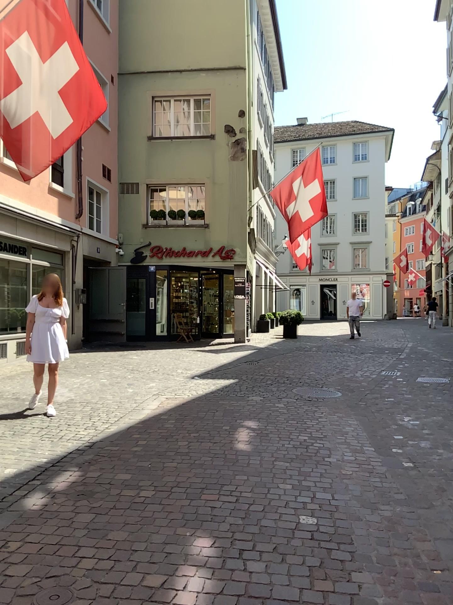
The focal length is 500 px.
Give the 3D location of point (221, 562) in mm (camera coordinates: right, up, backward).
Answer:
(-29, -1347, -2590)

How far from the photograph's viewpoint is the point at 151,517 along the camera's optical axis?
312 cm

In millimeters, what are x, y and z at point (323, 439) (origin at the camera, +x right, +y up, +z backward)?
(902, -1305, -4730)

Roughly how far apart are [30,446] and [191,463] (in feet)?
5.07

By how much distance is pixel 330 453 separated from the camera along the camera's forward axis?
4371 mm

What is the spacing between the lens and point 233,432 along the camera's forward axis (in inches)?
193

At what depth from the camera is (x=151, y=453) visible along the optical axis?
4.34m

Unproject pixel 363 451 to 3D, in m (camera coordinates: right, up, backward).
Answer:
(1.21, -1.33, -4.46)

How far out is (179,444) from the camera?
458 centimetres

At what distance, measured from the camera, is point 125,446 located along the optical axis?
4.53 meters

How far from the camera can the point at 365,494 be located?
3555 mm

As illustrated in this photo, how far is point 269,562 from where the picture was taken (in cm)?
260

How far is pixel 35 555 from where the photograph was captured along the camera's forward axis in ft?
8.82

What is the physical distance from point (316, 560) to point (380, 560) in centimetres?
34

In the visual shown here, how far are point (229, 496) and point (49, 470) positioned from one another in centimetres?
152
